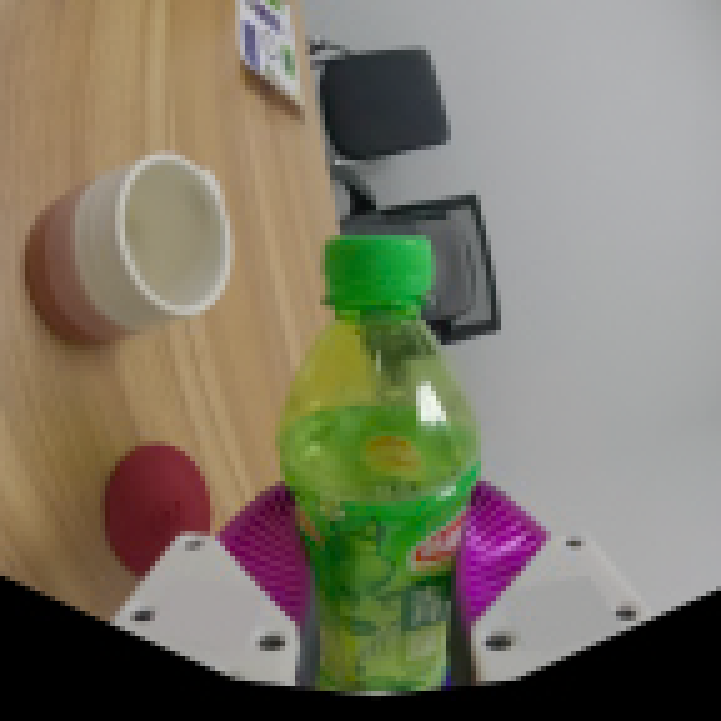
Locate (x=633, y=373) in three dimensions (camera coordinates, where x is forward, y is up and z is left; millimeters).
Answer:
(1429, -81, -1027)

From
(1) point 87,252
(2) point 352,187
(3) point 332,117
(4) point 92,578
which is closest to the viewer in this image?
(1) point 87,252

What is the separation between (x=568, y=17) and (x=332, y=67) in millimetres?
941

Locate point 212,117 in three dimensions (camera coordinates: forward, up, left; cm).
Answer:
(30.8, 19.6, 12.6)

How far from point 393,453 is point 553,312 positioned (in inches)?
61.03

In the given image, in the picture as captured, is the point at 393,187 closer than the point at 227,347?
No

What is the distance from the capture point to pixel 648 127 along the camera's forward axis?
1156 mm

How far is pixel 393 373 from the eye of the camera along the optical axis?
0.314ft

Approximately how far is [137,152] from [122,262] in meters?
0.14

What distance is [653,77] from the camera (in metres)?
1.08

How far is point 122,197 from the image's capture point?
138 millimetres

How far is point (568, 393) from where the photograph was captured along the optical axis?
1.53 meters

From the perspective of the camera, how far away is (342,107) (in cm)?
118.6

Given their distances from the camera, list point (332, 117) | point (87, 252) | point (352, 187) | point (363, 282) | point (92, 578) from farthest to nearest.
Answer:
point (332, 117) → point (352, 187) → point (92, 578) → point (87, 252) → point (363, 282)

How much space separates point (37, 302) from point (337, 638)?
0.19 metres

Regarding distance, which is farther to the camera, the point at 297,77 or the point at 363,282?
the point at 297,77

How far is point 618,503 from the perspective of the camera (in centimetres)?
118.3

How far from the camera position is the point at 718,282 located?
1.22 meters

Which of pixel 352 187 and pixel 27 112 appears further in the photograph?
pixel 352 187

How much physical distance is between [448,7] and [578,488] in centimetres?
184.4

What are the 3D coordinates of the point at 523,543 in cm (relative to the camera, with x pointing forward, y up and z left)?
(9.8, -4.7, -4.0)

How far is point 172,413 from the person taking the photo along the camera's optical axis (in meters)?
0.26

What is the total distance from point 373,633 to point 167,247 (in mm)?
207
